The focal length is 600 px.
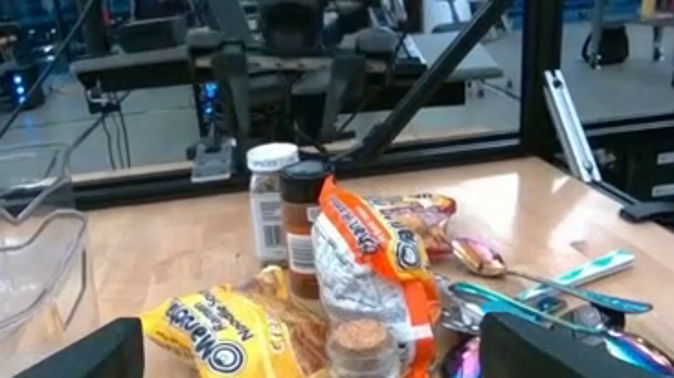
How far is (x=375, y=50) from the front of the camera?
1.729 ft

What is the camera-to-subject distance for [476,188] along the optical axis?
70.3 centimetres

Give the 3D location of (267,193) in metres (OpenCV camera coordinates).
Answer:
(-0.060, 0.004, 0.501)

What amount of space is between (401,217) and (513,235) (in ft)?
0.371

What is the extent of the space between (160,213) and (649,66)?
17.241ft

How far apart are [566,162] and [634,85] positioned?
424.7 cm

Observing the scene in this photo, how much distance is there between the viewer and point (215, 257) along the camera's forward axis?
1.862 ft

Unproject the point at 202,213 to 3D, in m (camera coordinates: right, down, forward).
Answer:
(-0.158, 0.029, 0.686)

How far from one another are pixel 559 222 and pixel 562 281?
13.2 centimetres

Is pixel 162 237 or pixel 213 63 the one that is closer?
pixel 213 63

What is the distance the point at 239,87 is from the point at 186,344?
0.242 metres

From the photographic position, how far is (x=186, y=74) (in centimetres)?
109.1

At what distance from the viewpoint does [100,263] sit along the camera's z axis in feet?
1.883

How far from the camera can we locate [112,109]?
1193 mm

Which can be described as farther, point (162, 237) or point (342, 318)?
point (162, 237)

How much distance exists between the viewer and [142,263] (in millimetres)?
568

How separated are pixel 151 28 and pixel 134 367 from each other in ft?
3.726

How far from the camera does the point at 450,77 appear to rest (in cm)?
81.3

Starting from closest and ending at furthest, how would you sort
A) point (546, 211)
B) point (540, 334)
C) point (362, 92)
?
1. point (540, 334)
2. point (362, 92)
3. point (546, 211)

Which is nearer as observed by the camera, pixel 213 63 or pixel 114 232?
pixel 213 63

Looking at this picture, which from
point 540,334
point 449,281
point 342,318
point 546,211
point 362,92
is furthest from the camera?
point 546,211

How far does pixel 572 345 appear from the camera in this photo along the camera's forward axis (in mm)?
92

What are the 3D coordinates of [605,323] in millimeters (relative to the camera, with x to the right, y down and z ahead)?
(173, 89, 408)
